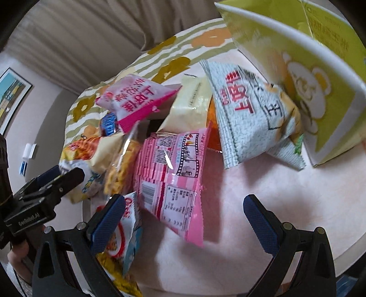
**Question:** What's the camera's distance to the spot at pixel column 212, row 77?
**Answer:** 11.7 cm

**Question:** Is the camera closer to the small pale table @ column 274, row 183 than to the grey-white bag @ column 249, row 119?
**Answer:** No

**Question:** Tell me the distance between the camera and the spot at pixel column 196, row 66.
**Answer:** 58.6 cm

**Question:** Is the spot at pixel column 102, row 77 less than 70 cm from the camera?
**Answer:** No

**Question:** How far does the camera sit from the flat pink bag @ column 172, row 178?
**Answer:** 14.6 cm

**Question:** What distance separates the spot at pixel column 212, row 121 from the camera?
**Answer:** 14.8 cm

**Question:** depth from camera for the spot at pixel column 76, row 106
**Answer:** 100.1 cm

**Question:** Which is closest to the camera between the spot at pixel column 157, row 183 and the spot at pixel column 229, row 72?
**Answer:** The spot at pixel column 229, row 72

